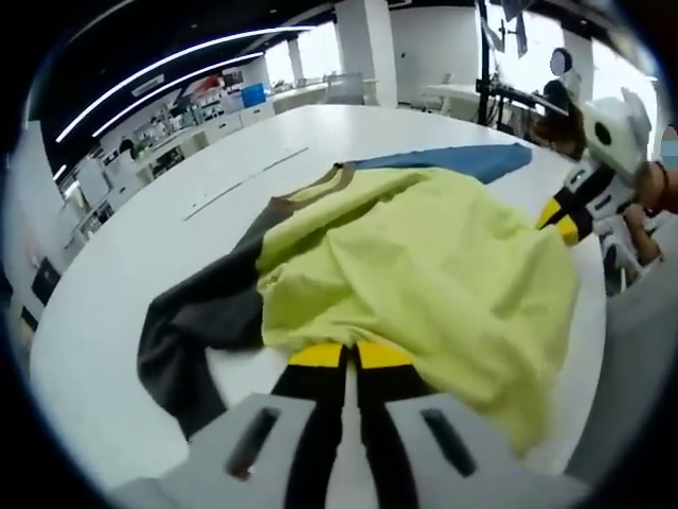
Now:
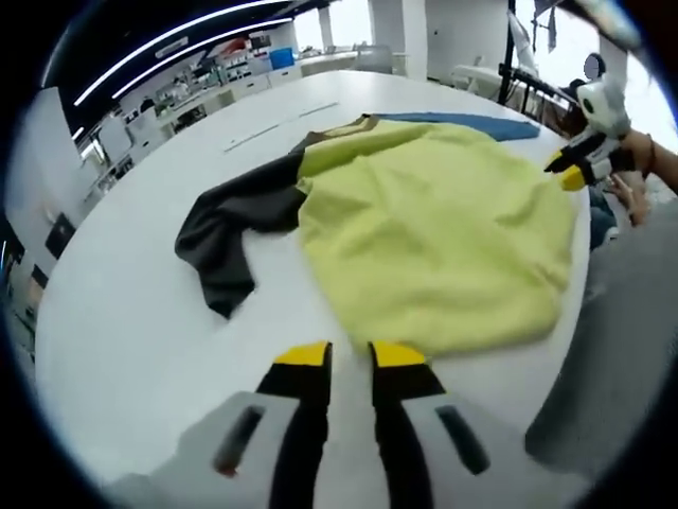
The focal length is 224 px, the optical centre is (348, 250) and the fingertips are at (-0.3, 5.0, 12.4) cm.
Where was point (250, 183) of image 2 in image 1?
[205, 286]
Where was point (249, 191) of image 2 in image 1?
[205, 295]
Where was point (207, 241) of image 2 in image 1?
[169, 368]
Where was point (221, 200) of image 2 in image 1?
[176, 310]
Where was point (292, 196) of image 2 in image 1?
[253, 301]
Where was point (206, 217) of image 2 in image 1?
[162, 334]
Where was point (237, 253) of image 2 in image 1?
[207, 386]
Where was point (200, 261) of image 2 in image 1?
[166, 397]
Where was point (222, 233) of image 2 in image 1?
[184, 359]
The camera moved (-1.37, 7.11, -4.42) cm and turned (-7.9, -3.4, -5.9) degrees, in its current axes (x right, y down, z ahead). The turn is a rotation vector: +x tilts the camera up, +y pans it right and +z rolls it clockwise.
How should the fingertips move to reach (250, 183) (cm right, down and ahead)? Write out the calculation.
Same point in image 1: (205, 286)
Lens distortion: too large to triangulate
Depth by eye ≈ 23.3 cm
Right of the camera ≈ -11.2 cm
Down from the camera ≈ -7.7 cm
Offset = (right, down, depth) − fingertips = (-11.2, -7.7, 23.3) − (-0.3, 5.0, 12.4) = (-10.9, -12.7, 10.9) cm
Is that point where the fingertips would close? no
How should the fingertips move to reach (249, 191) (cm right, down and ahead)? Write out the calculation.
Same point in image 1: (205, 295)
Lens distortion: too large to triangulate
Depth by eye ≈ 23.5 cm
Right of the camera ≈ -11.4 cm
Down from the camera ≈ -6.8 cm
Offset = (right, down, depth) − fingertips = (-11.4, -6.8, 23.5) − (-0.3, 5.0, 12.4) = (-11.1, -11.8, 11.1) cm
Is that point where the fingertips would close? no
